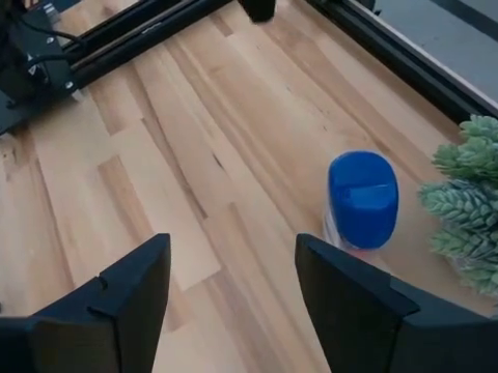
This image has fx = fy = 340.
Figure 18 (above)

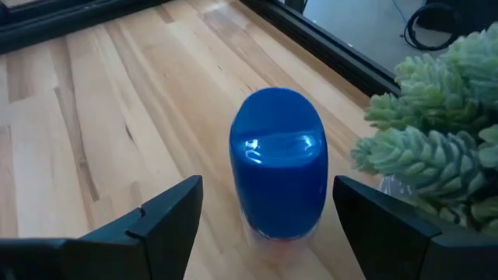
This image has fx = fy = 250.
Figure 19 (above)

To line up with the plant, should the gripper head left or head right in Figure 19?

right

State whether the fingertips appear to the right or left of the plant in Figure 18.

left

